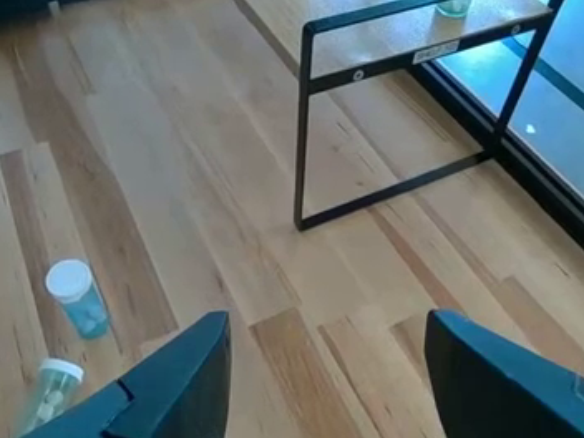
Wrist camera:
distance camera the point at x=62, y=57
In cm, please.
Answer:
56.1 centimetres
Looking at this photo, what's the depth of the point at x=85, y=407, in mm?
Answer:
66 millimetres
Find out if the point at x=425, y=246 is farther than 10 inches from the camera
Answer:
yes
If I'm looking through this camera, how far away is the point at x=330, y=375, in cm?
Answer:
36.1 centimetres
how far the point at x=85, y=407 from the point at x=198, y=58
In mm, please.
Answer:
544 millimetres
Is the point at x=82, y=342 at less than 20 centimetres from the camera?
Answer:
no
